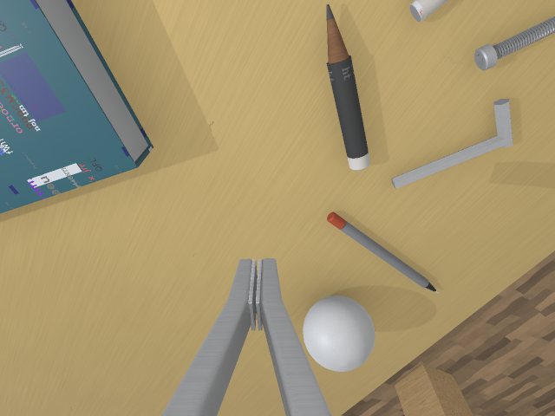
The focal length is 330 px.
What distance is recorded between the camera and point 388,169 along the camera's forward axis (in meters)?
0.22

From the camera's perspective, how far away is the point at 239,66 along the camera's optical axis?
0.18 m

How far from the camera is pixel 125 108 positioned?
189 mm

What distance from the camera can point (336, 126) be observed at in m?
0.20

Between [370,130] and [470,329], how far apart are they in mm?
1651

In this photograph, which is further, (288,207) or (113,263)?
(113,263)

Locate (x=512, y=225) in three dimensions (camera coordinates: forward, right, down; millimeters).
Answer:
(247, 178, 13)

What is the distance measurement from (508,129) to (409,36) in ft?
0.28

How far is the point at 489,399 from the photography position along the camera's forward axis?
1.83 metres

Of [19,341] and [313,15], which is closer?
[313,15]

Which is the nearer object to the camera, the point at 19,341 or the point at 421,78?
the point at 421,78

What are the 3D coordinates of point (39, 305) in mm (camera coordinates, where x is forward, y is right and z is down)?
(276, -201, 82)

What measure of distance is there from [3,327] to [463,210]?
0.40 m

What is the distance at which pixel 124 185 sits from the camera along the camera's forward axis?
21.9 centimetres

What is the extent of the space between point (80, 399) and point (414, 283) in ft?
1.20

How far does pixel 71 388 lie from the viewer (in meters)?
0.34

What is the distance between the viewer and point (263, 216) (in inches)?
9.27
